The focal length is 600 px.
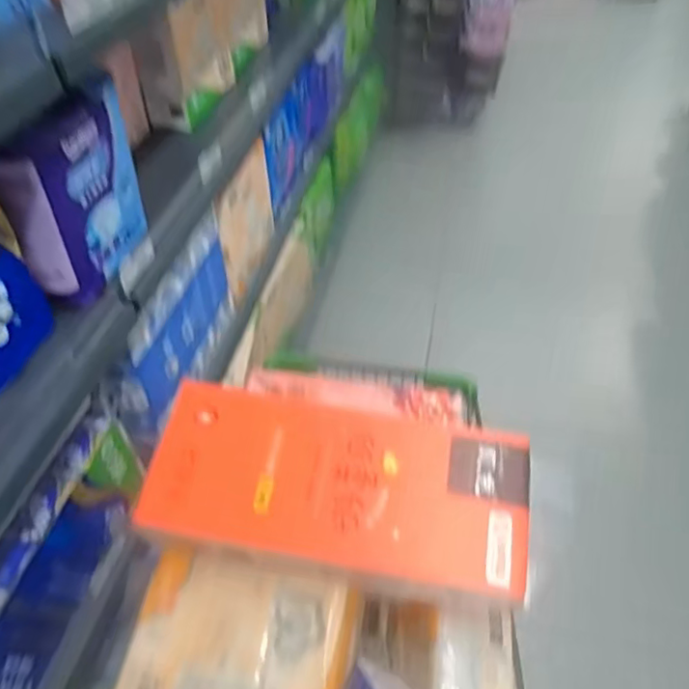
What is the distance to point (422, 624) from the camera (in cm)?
67.7

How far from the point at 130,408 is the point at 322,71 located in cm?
132.3

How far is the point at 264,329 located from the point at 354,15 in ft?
4.502

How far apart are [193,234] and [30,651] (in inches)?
27.02

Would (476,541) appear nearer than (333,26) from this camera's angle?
Yes

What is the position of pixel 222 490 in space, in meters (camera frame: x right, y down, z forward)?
(-0.119, 0.142, 0.588)

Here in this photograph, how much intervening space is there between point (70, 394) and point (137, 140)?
674mm

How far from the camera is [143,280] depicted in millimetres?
918

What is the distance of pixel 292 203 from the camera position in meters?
1.782

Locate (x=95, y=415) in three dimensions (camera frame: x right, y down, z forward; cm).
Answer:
(-38.8, 11.0, 94.0)

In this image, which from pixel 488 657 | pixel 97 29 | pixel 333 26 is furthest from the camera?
pixel 333 26

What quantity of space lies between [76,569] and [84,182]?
1.828 feet

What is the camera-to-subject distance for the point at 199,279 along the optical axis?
116.6cm

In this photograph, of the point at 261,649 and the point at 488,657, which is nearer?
the point at 261,649

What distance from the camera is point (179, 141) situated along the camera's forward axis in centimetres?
126.0

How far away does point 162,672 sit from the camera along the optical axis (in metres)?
0.560

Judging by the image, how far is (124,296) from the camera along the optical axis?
2.910ft

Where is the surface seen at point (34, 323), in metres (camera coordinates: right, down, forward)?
(-0.409, -0.027, 0.796)

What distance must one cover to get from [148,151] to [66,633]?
35.41 inches

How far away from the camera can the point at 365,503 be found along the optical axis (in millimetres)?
581

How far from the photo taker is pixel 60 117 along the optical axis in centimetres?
71.8

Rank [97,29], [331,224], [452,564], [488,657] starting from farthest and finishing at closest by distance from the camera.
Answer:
[331,224], [97,29], [488,657], [452,564]

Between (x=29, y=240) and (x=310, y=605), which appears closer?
(x=310, y=605)
